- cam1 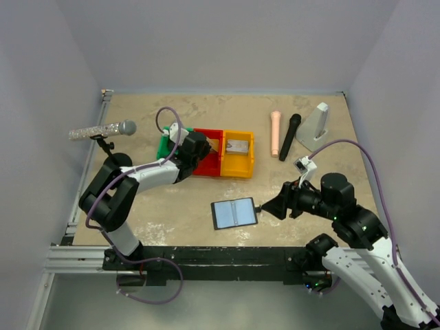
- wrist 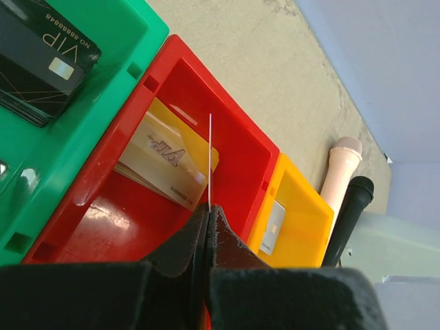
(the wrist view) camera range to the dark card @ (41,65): 147mm
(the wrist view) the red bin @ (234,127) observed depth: 198mm
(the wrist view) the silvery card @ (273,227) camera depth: 295mm
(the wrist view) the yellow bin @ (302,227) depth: 293mm
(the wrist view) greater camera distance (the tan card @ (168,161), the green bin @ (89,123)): The tan card
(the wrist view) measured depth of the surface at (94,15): 146mm
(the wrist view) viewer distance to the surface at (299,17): 386mm
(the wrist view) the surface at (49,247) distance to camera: 105mm
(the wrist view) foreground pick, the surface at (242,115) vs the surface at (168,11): The surface at (242,115)
